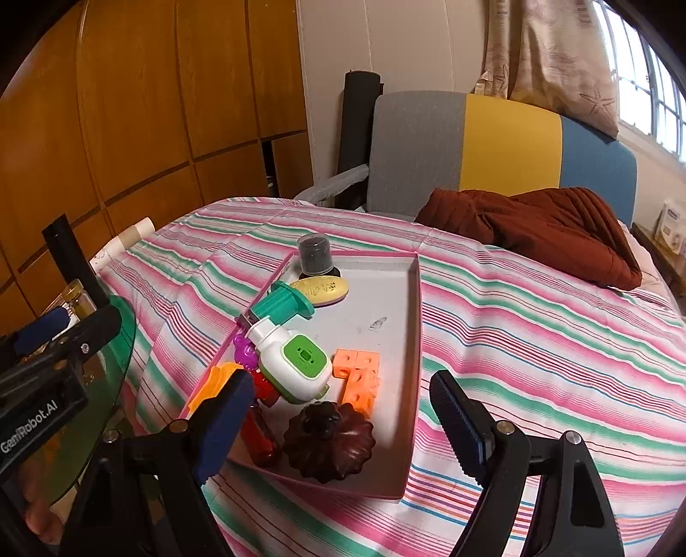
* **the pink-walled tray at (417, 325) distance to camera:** 25.6 centimetres.
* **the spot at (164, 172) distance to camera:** 69.5 centimetres.
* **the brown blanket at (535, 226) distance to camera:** 37.2 centimetres.
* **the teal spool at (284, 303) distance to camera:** 29.0 centimetres.
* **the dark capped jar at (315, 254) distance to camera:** 32.8 centimetres.
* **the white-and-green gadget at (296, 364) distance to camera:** 19.7 centimetres.
